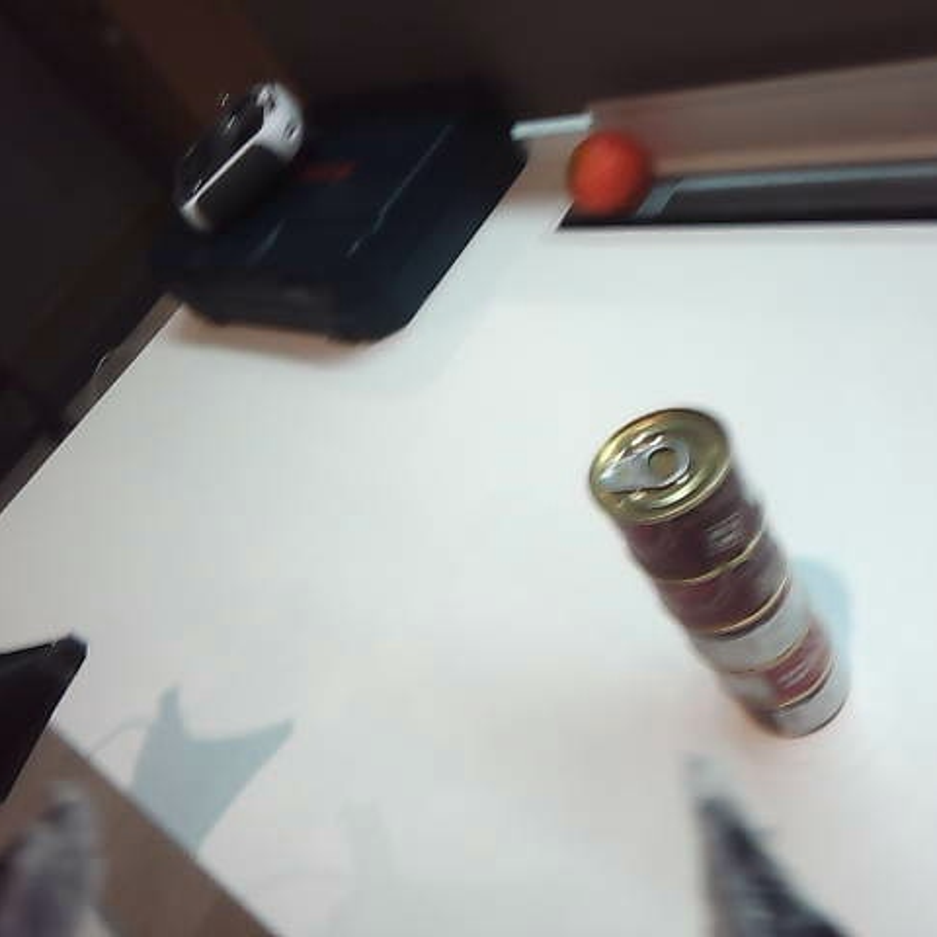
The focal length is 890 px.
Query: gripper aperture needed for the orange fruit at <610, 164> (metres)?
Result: 0.067 metres
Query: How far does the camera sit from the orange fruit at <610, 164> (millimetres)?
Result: 722 millimetres
